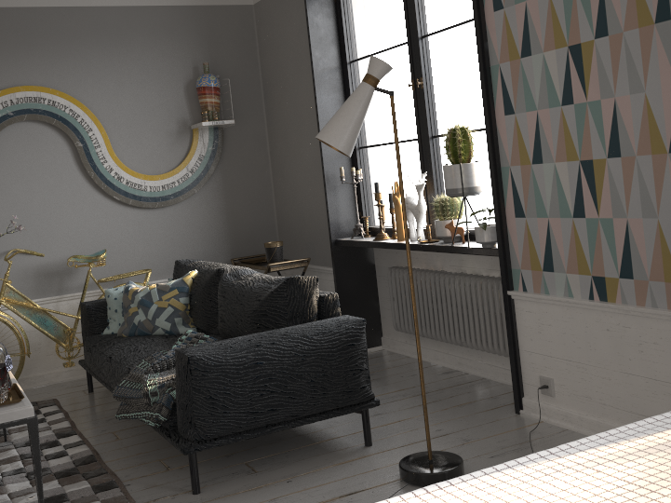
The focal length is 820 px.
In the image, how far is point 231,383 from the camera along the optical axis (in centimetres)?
342

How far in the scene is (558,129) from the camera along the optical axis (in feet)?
11.8

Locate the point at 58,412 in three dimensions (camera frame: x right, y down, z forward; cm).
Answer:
(-163, 94, 485)

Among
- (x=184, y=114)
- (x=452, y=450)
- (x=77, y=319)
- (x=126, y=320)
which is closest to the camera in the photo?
(x=452, y=450)

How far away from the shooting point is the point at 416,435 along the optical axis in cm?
393

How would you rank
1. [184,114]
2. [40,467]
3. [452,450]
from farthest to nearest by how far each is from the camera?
[184,114] → [452,450] → [40,467]

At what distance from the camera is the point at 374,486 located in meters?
3.37

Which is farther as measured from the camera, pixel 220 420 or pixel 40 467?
pixel 220 420

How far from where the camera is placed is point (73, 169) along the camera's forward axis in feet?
18.8

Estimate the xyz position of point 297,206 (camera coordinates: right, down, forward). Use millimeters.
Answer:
(-284, -335, 6093)

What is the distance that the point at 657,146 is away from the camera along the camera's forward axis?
3173 millimetres

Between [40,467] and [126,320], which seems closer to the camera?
[40,467]

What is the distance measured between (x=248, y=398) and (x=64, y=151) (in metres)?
3.01

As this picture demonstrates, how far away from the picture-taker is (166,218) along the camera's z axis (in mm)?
6057

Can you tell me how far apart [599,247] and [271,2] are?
3478 mm

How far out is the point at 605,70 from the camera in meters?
3.33

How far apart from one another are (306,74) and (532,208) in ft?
7.78

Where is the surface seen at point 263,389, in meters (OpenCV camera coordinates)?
(-0.30, 0.57, 3.49)

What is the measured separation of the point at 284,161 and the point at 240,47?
0.97 m

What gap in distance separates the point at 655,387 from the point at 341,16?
3256 millimetres

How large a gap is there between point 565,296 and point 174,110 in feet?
11.3

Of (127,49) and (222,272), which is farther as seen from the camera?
(127,49)

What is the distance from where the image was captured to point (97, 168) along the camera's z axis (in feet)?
18.9
